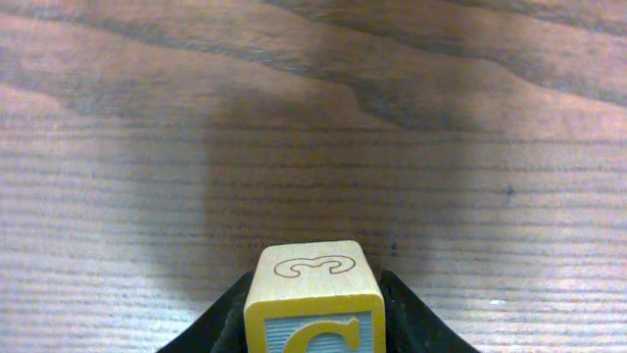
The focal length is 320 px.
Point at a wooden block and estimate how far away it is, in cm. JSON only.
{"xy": [314, 310], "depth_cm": 6.7}
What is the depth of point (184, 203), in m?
0.092
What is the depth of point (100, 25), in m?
0.083
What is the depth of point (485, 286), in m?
0.099
